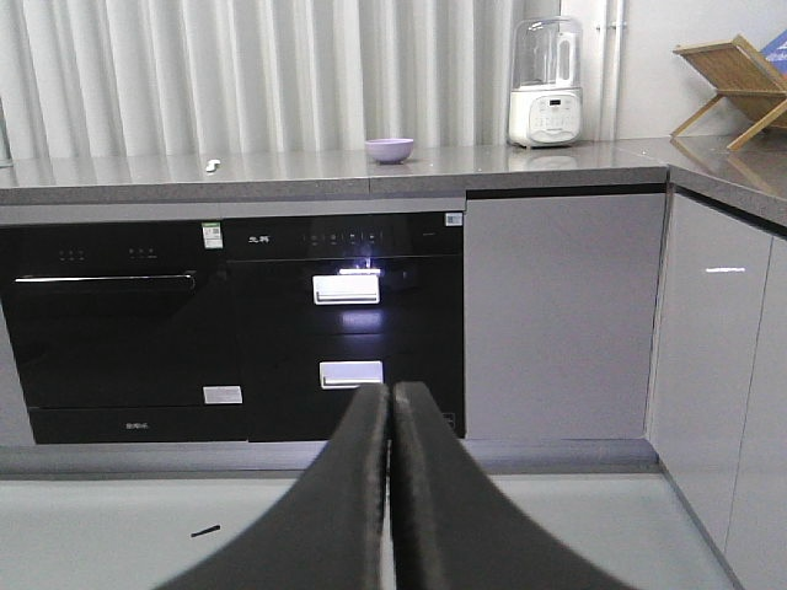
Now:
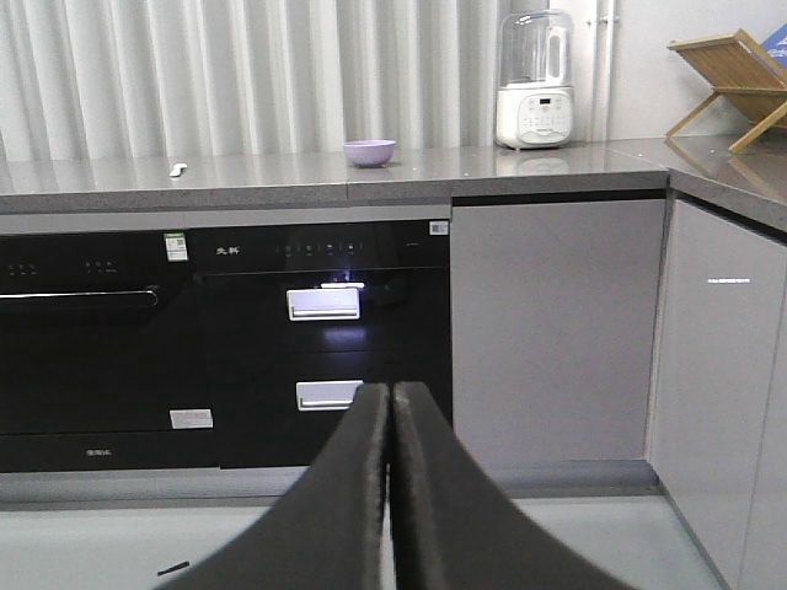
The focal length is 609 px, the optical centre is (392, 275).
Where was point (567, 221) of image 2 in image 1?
[573, 214]
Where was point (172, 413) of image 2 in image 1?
[205, 389]
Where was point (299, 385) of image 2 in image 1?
[322, 365]
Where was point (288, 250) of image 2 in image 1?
[314, 239]
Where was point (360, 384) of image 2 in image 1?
[379, 364]
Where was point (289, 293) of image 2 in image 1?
[315, 278]
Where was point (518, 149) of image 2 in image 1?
[529, 147]
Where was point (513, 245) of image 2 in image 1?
[522, 235]
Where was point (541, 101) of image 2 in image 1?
[551, 102]
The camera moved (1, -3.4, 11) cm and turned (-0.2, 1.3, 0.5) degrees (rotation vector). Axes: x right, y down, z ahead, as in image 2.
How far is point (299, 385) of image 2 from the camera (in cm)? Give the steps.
Same point in image 1: (322, 365)
Lens distortion: small
With the camera's turn undone = (322, 365) rotated by (0.2, -1.3, -0.5) degrees = (309, 364)
Disparity in y = 364 − 385 = -21 px
Pixels from centre = 364 − 275 = 89 px
Depth = (focal length × move down − pixels from centre × move ahead) / disparity = (609 × (-3.4) − 89 × 11) / (-21) = (-2070.6 − 979) / (-21) = -3049.6 / (-21) = 145.2 cm
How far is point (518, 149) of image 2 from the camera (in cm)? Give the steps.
Same point in image 1: (529, 147)
Lens distortion: small
With the camera's turn undone = (529, 147) rotated by (0.2, -1.3, -0.5) degrees = (514, 144)
Disparity in y = 144 − 149 = -5 px, too small to triangulate
Depth ≈ 171.5 cm
